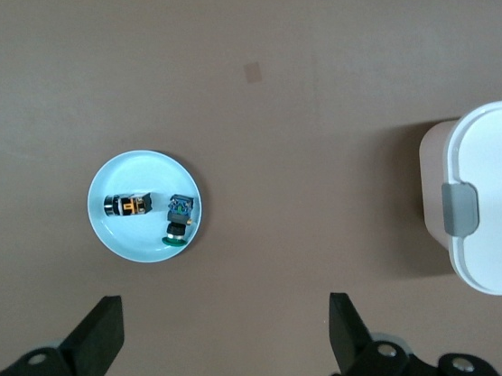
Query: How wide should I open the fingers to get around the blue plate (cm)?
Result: I'd estimate 18.5 centimeters.
